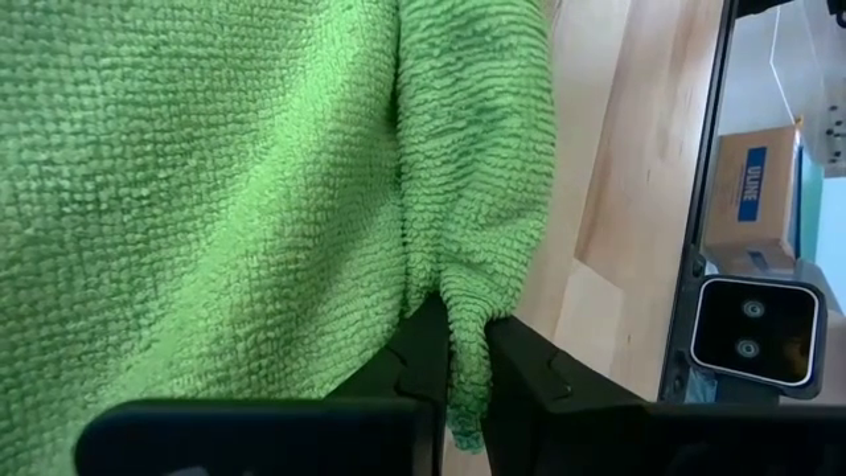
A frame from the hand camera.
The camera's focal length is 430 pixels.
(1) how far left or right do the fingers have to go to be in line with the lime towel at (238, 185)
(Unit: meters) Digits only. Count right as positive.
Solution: -0.051
